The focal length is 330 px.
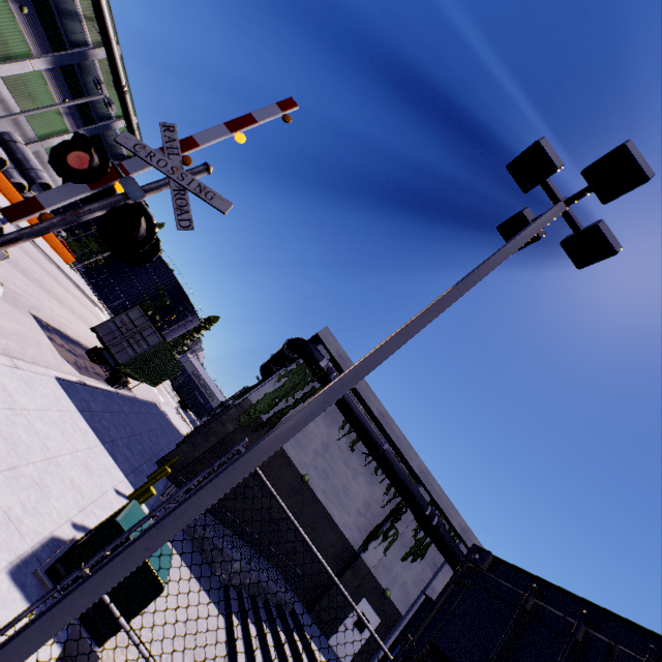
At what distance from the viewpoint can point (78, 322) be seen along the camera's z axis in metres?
22.2

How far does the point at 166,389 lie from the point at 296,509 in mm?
52740

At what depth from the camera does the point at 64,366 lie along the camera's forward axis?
1298 centimetres

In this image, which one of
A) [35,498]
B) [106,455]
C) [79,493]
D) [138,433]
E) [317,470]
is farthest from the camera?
[317,470]

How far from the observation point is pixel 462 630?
2598 millimetres

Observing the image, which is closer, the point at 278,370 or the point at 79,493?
the point at 79,493

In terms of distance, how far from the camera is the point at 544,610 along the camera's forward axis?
2.35m

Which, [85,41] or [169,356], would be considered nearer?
[169,356]

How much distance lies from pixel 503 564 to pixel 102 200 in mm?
6674

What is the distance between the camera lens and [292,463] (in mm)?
17438

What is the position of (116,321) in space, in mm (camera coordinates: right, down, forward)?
(-10279, -471, 15852)

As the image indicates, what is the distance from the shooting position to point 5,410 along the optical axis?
6.49 m

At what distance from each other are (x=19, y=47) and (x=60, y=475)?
3796cm

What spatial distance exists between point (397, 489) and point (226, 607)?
9.81 metres

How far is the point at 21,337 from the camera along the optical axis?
10.7 metres

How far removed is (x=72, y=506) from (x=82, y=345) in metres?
15.2

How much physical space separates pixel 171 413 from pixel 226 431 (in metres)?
24.8

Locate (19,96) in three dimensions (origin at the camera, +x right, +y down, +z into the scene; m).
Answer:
(-27.84, -20.91, 29.55)

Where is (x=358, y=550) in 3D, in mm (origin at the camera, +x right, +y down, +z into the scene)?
(1441, 11559, 17406)

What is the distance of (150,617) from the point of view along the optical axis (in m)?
6.53

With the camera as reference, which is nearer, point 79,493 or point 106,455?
point 79,493

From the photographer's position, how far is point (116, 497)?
8625mm

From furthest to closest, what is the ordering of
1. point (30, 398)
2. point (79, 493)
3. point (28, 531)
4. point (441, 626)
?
point (30, 398) > point (79, 493) > point (28, 531) > point (441, 626)
